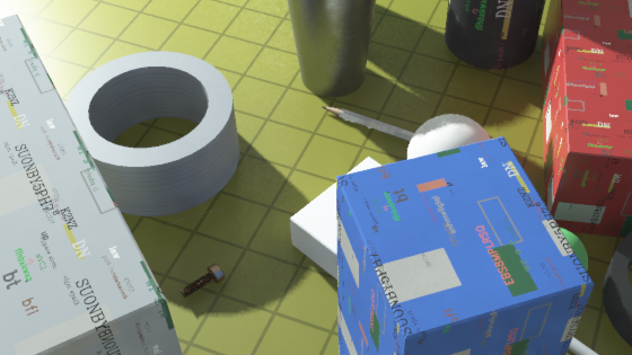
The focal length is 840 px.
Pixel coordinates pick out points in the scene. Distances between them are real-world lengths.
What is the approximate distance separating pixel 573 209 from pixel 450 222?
259 millimetres

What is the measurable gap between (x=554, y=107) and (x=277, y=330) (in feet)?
0.770

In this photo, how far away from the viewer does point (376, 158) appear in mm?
582

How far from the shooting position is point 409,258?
27.5 cm

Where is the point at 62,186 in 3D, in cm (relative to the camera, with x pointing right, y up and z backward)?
(-8.5, -0.3, -29.0)

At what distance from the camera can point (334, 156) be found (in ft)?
1.917

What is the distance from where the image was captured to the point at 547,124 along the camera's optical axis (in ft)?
1.882

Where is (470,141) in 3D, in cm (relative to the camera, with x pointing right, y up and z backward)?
(9.6, 2.2, -51.6)

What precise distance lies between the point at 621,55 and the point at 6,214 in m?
0.402

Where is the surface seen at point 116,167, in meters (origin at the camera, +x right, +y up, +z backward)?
(-0.120, 0.006, -0.520)

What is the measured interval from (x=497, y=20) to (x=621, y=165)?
0.164 m

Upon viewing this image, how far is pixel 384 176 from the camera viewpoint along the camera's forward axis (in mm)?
299

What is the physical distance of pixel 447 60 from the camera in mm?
648

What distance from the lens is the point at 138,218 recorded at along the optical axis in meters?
0.553

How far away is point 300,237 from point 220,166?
0.252ft

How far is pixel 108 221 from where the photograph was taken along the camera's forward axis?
0.280 metres

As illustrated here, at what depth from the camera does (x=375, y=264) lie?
0.274m
